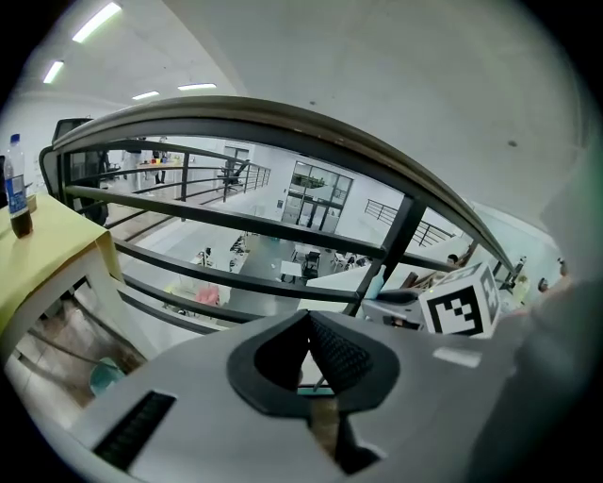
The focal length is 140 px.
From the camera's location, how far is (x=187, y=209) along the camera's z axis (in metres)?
0.263

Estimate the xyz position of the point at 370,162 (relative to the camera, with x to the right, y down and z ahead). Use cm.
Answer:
(13.2, -15.3, 24.5)

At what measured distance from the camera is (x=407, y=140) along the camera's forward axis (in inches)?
8.87

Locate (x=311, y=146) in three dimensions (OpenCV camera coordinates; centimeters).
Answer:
(1.4, -16.9, 22.9)

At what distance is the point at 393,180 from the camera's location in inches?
10.41

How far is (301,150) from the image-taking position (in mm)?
234

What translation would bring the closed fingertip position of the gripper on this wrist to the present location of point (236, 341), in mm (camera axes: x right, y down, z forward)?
(-43, -2, -50)

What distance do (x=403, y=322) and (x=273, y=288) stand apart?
1.025 feet

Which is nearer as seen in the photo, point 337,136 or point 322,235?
point 337,136

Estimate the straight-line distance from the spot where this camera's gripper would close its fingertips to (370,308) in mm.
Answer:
151

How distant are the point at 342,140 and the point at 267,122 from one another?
0.135 meters

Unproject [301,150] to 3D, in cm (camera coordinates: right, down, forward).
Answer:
(-0.5, -16.4, 23.4)

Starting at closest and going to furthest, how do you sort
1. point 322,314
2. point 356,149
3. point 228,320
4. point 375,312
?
1. point 322,314
2. point 375,312
3. point 356,149
4. point 228,320

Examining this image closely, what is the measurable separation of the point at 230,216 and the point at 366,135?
314mm

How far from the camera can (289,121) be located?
20.1cm

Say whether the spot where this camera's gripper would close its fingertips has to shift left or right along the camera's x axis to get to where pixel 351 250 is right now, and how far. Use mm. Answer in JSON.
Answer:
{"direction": "right", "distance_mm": 111}

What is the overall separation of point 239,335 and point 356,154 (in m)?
0.306

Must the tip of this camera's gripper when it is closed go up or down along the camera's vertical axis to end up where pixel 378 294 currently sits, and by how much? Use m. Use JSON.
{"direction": "down", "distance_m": 0.046}

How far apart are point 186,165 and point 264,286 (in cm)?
181.2

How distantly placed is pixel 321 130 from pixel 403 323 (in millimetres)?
326

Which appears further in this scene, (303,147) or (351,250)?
(351,250)

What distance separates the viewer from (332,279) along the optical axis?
229.7 centimetres

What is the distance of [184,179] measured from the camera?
1312mm

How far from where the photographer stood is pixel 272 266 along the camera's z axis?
16.658 ft

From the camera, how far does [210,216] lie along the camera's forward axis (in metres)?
0.276

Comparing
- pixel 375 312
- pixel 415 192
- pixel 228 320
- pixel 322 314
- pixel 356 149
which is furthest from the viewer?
pixel 228 320

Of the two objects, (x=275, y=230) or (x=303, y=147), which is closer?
(x=303, y=147)
